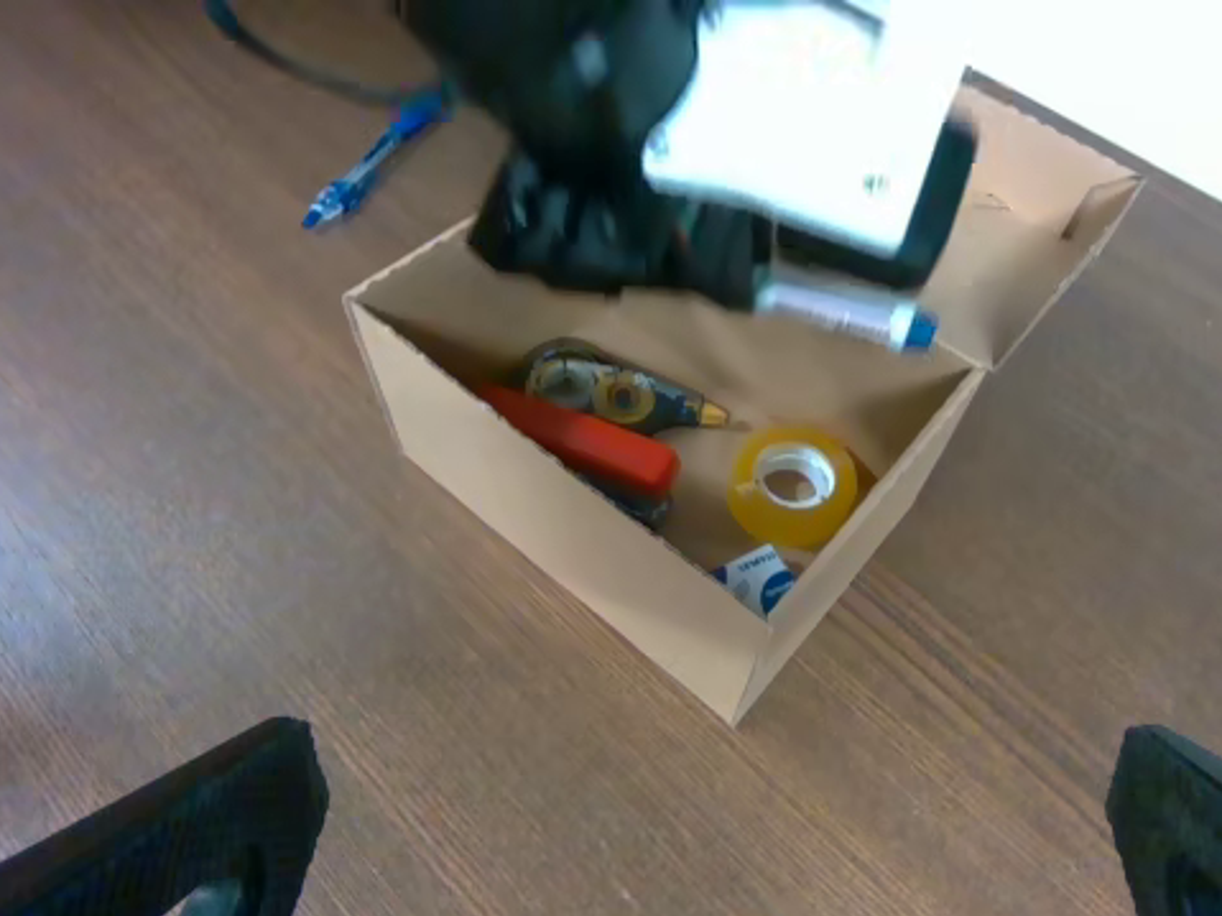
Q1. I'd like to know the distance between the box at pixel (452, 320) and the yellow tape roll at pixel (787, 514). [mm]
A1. About 162 mm.

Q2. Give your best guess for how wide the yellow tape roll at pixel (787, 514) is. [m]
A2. Something like 0.054 m.

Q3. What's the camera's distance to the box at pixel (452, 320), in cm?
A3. Somewhere near 34.2 cm.

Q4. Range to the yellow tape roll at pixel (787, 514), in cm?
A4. Close to 35.8 cm.

